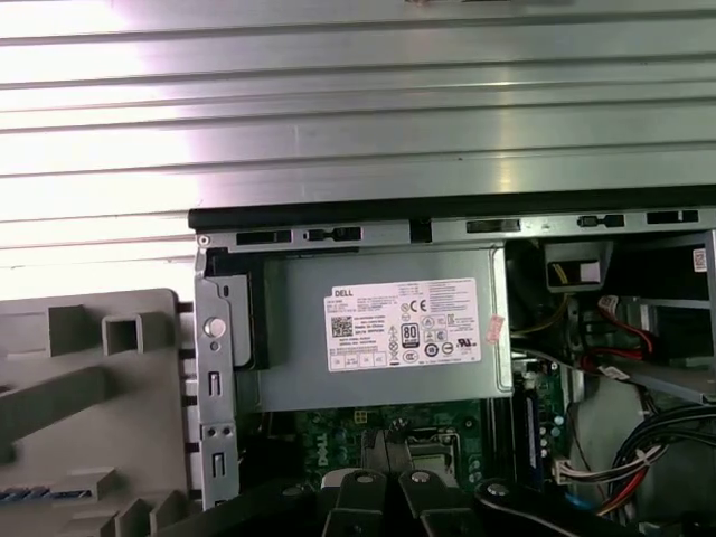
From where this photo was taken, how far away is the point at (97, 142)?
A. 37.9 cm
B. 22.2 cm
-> A
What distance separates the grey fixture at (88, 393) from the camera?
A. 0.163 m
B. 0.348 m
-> B
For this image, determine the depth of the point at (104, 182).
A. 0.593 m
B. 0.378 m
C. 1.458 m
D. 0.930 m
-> B
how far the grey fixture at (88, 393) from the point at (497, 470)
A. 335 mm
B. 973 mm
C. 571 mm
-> A
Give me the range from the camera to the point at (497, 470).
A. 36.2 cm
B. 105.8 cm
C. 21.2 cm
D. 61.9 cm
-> A
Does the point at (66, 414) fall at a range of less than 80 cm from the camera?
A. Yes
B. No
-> A
